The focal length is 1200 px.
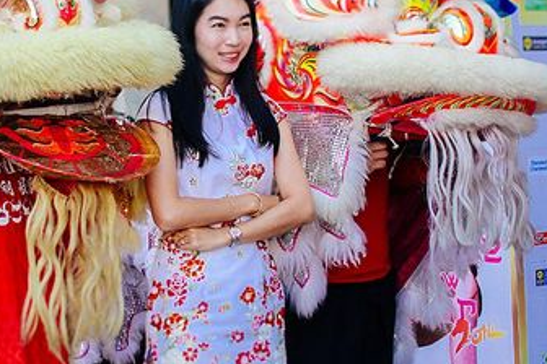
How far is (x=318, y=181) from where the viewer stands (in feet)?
10.8

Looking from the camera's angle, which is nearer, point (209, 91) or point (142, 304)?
point (209, 91)

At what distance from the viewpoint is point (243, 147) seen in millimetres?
3150

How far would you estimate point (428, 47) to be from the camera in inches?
128

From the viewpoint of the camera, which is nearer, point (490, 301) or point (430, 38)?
point (430, 38)

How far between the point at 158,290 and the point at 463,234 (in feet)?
3.00

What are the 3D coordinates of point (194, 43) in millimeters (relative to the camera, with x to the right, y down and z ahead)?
(-207, -365, 3128)

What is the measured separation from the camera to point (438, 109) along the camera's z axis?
10.7 ft

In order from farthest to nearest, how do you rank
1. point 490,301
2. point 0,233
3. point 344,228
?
point 490,301
point 344,228
point 0,233

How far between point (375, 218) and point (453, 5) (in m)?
0.64

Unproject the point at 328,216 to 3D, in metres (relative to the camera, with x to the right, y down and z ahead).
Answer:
(0.15, 0.09, 3.26)

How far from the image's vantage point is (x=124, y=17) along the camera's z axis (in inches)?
121

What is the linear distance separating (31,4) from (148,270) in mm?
816

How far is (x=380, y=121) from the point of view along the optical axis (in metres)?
3.30

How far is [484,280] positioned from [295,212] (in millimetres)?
1864

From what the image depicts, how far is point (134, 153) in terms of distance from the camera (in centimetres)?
291

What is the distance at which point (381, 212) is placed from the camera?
348 cm

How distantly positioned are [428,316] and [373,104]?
74cm

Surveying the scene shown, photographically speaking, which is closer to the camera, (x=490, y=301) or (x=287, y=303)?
(x=287, y=303)

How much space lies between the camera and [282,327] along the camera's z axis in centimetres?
318

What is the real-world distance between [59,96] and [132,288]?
1.12 metres

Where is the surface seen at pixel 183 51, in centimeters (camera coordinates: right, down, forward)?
(-24, -34, 313)

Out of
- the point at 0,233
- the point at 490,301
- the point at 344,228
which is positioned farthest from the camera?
the point at 490,301
